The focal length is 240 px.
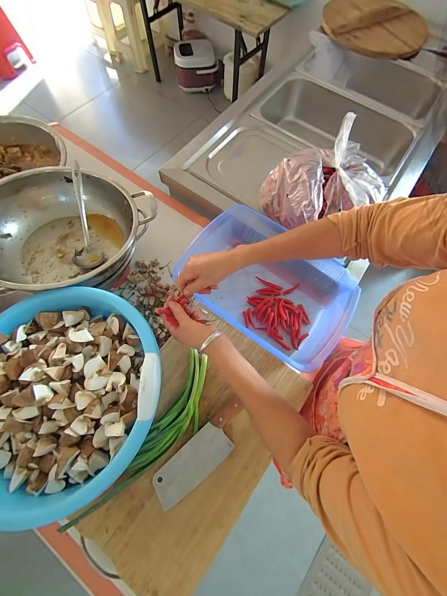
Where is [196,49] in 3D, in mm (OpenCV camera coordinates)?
(-183, -1694, 1627)

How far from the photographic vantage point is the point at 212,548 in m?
0.429

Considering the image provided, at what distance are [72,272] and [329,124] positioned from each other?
1.052 m

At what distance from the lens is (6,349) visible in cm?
42.2

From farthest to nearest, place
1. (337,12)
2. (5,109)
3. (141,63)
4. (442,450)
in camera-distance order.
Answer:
(141,63)
(5,109)
(337,12)
(442,450)

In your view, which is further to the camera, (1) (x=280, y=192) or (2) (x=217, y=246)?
(2) (x=217, y=246)

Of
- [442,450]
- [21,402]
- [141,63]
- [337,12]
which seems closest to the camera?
[442,450]

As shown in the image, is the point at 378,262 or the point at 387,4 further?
the point at 387,4

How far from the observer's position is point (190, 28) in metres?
1.642

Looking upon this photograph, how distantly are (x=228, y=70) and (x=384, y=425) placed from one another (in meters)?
2.385

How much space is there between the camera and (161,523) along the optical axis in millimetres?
446

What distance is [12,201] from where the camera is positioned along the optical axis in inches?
21.71

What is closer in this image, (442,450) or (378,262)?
(442,450)

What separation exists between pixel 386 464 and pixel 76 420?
0.396 meters

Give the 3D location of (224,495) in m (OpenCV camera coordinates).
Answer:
(0.001, 0.389, 0.468)

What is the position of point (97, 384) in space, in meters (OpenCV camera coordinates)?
(-0.205, 0.141, 0.388)

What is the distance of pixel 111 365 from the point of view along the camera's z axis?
1.312ft

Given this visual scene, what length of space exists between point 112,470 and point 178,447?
7.02 inches

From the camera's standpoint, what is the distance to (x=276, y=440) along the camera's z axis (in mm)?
345

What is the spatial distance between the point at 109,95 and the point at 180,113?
50.6 cm

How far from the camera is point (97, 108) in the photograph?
1.674 m

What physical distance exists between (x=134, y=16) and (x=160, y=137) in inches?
25.62

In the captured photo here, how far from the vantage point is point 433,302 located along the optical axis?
234 millimetres
